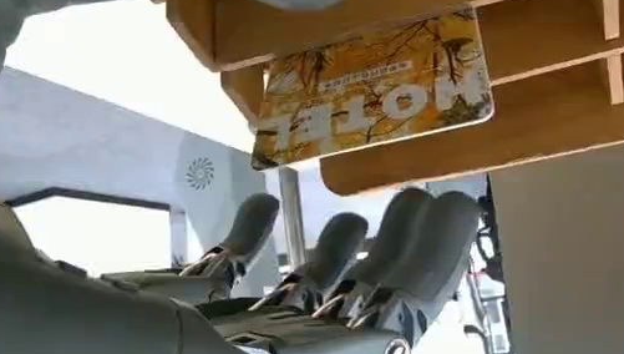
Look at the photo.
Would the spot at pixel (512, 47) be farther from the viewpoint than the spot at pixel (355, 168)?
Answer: No
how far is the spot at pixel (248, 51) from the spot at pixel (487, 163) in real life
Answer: Going straight from the spot at pixel (487, 163) to the spot at pixel (248, 51) covers 0.079m.
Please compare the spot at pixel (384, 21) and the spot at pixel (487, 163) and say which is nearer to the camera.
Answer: Between the spot at pixel (487, 163) and the spot at pixel (384, 21), the nearer to the camera turns out to be the spot at pixel (384, 21).
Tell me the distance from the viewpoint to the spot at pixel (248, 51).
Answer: The distance from the camera to the spot at pixel (248, 51) comes out to 0.139m.
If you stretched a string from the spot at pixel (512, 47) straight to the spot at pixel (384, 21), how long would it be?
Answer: Taking depth into account, the spot at pixel (512, 47) and the spot at pixel (384, 21) are 0.039m apart.
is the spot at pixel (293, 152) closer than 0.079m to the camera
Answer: No
